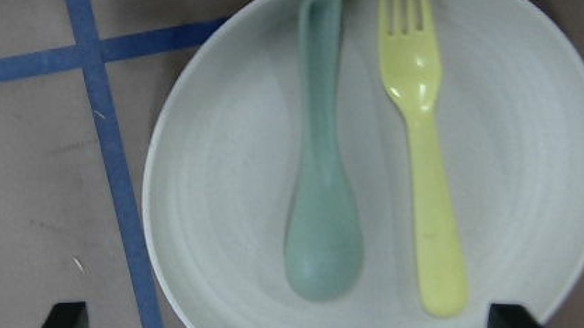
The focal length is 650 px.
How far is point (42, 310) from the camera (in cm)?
28.0
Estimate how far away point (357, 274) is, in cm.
27.1
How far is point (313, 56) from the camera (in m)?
0.24
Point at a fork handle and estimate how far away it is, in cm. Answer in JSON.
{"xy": [437, 244], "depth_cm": 26.1}
